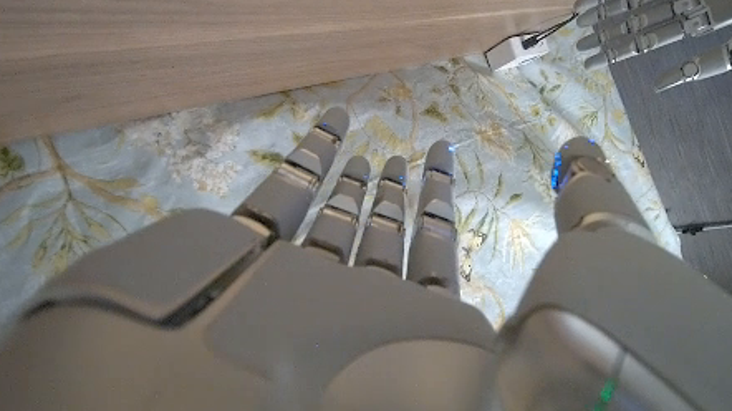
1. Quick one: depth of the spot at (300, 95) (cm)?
54.3 centimetres from the camera.
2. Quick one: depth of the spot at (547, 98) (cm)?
77.6 centimetres from the camera.
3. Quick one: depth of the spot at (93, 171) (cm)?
43.8 centimetres from the camera.
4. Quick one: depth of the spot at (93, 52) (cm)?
30.2 centimetres from the camera.
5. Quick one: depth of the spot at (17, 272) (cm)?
40.9 centimetres from the camera.
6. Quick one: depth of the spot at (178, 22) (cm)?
29.9 centimetres from the camera.
